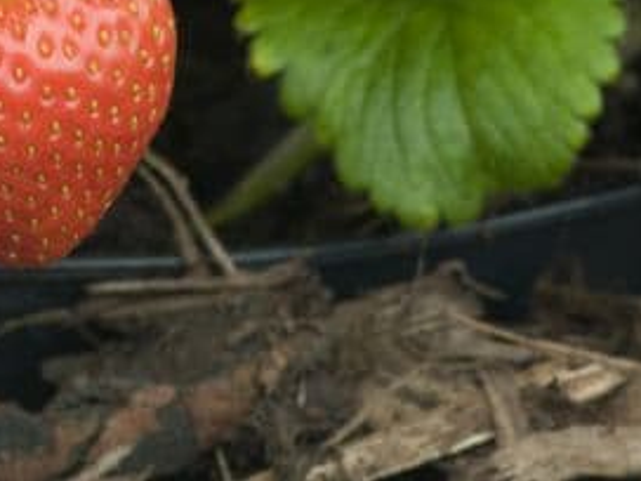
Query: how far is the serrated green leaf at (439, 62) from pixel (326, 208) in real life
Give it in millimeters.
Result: 55 mm
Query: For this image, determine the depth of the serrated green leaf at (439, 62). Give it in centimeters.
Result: 53.4 cm
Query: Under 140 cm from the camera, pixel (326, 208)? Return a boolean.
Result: true
